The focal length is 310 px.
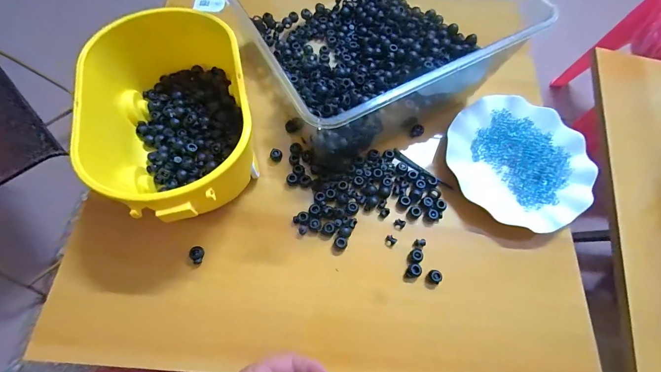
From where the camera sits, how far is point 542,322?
0.35m

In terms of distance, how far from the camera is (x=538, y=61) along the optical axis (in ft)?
3.77

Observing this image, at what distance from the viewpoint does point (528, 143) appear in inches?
16.18

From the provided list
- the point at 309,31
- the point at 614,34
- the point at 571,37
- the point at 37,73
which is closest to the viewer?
the point at 309,31

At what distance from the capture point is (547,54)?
112.5 cm

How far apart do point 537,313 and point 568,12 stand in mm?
1159

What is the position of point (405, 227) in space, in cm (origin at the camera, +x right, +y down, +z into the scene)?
(9.3, 5.2, 38.1)

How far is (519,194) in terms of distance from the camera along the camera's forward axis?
1.286 ft

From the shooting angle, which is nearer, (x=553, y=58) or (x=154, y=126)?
(x=154, y=126)

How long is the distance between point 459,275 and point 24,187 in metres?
1.04

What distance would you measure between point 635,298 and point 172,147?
58.0 cm

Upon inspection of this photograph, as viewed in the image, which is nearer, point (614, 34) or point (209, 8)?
point (209, 8)

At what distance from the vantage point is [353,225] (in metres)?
0.37

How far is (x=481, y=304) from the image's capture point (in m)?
0.36

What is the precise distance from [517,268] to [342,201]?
0.22 m

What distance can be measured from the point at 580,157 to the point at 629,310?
7.39 inches

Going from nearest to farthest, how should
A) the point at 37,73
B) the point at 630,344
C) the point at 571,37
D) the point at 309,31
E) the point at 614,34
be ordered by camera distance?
the point at 630,344 → the point at 309,31 → the point at 37,73 → the point at 614,34 → the point at 571,37

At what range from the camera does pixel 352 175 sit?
0.39 m

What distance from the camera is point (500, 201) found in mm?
383

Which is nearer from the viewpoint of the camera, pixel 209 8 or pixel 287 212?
pixel 287 212

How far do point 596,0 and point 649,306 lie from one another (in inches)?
42.00

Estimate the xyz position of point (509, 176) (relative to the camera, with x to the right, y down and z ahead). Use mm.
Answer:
(234, -12, 402)

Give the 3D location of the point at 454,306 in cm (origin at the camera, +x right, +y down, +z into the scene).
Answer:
(14.4, 14.0, 35.6)
